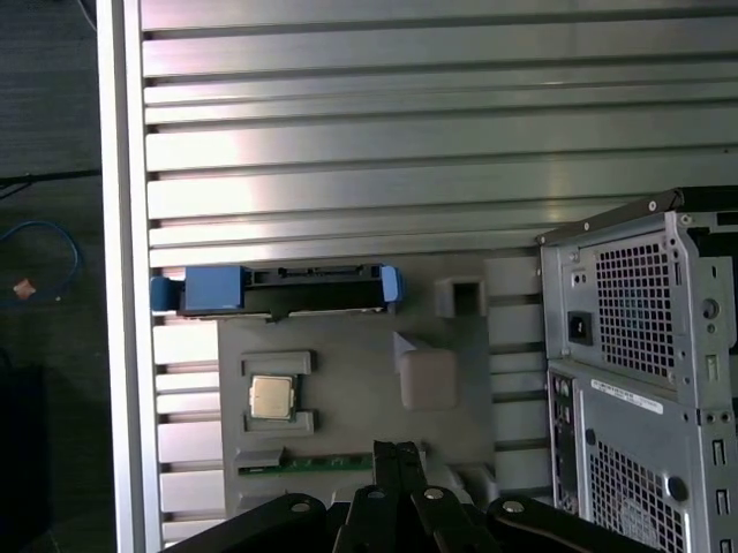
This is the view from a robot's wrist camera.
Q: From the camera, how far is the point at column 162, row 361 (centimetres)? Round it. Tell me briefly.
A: Depth: 37 cm.
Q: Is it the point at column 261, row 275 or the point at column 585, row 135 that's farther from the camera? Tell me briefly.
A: The point at column 585, row 135 is farther.
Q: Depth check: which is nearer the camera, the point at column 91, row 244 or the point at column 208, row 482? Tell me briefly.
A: It's the point at column 208, row 482.
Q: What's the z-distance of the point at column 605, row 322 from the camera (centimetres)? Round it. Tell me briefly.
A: I'd estimate 30 cm.
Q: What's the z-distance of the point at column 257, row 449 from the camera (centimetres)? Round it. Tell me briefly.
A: 36 cm from the camera.
